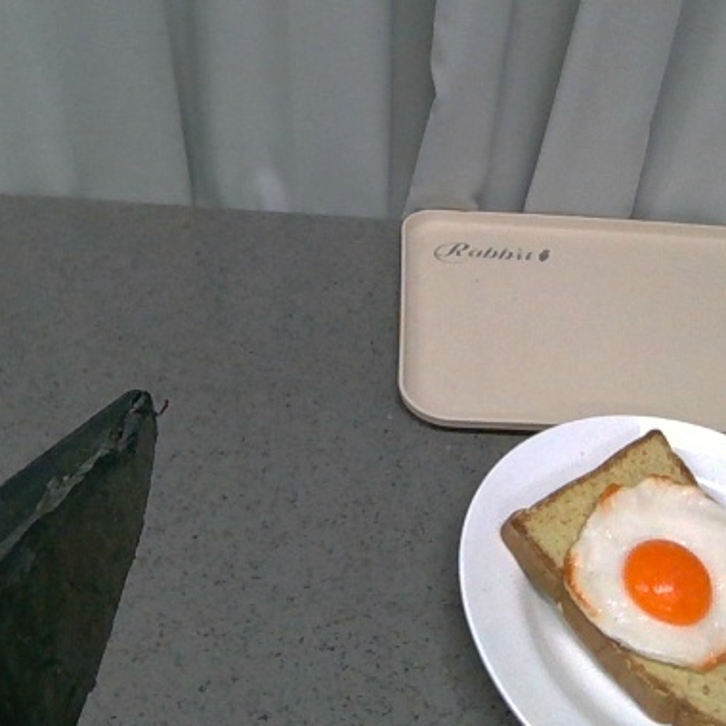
Getting the fingertips onto the plate near (x=541, y=669) requires moving 5.5 centimeters right, 25.3 centimeters down and 12.6 centimeters forward.
